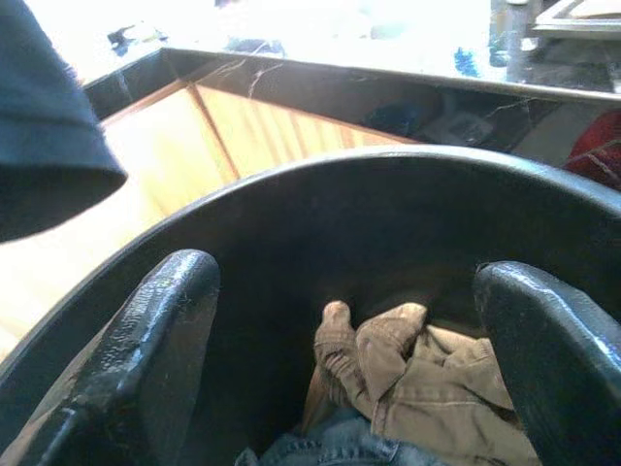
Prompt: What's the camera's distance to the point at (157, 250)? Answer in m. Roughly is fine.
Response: 0.26 meters

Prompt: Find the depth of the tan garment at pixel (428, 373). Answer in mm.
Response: 273 millimeters

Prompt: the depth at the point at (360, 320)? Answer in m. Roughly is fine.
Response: 0.32 meters

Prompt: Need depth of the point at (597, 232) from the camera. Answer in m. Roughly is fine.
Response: 0.16 meters

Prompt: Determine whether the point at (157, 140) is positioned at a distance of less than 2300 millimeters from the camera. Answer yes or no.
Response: Yes

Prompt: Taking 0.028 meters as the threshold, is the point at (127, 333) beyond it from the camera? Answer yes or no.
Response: Yes

